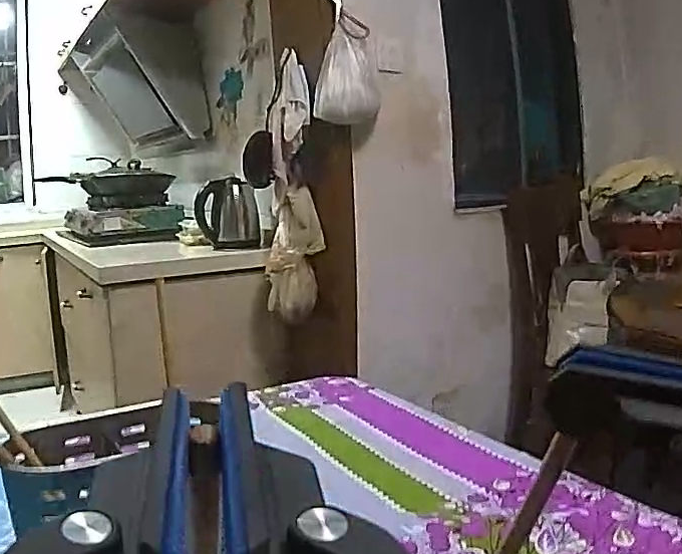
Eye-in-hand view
1. is the camera less than 1 ft away from the striped floral tablecloth at (404, 469)
A) Yes
B) No
B) No
2. is the camera less than 10 ft away from the surface at (145, 124)
A) No
B) Yes
B) Yes
3. is the camera less than 1.7 ft away from the holder at (43, 484)
A) No
B) Yes
B) Yes
4. is the camera less than 10 ft away from the surface at (543, 41)
A) No
B) Yes
B) Yes
5. is the camera less than 0.1 ft away from the surface at (369, 544)
A) Yes
B) No
B) No
6. is the camera less than 2 ft away from the surface at (398, 54)
A) No
B) Yes
A) No
